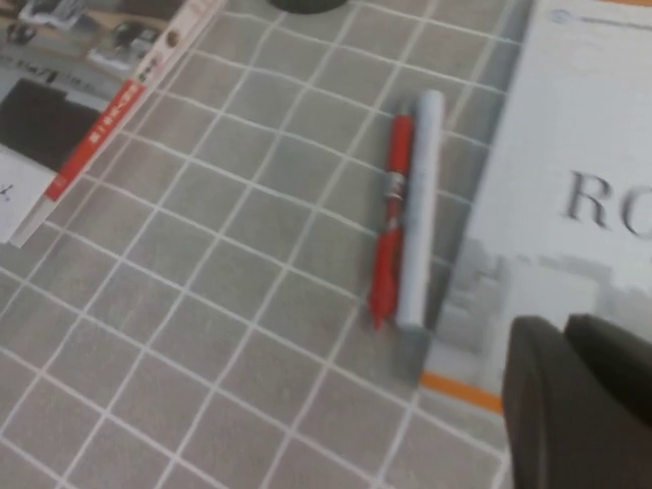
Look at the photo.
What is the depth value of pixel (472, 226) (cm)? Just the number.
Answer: 32.8
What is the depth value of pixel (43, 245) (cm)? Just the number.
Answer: 39.5
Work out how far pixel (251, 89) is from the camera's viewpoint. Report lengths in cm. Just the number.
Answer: 42.4
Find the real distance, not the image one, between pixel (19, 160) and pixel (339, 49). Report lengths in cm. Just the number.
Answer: 22.6
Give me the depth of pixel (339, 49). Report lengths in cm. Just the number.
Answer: 42.5
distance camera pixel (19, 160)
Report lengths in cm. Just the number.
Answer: 41.0
